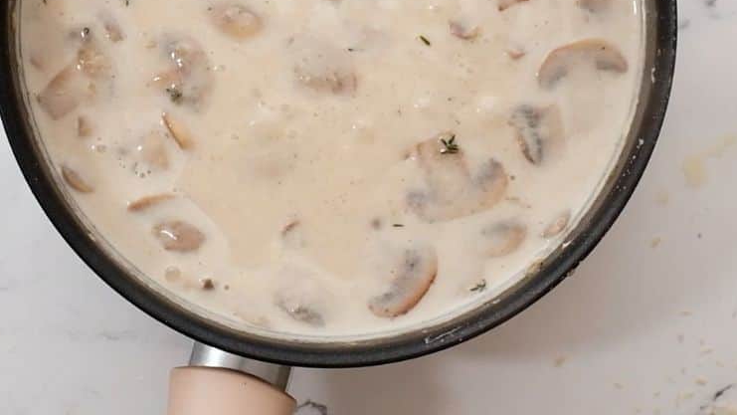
Relative to the camera, the spot at [186, 189] sits at a depth of 0.609 m.
The distance between the lens and the spot at [624, 100] is 0.607 m.
From the lens, the browned mushroom slice at [454, 182] is about 0.607 m away.
The camera depth at the spot at [520, 68] is 0.607 m.
